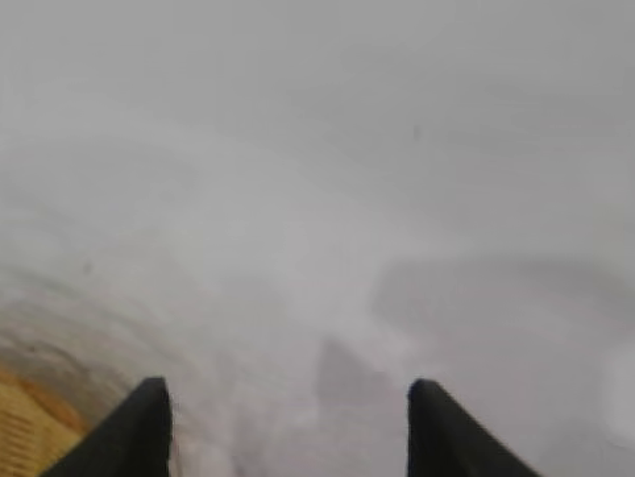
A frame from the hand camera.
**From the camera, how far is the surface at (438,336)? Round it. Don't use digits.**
twenty-seven centimetres

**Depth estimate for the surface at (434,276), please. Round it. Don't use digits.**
twenty-eight centimetres

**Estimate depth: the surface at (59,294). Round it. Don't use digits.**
thirty-two centimetres

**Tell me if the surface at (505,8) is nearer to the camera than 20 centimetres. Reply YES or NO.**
NO

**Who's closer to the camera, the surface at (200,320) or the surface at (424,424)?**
the surface at (424,424)

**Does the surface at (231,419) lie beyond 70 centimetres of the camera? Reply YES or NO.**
NO

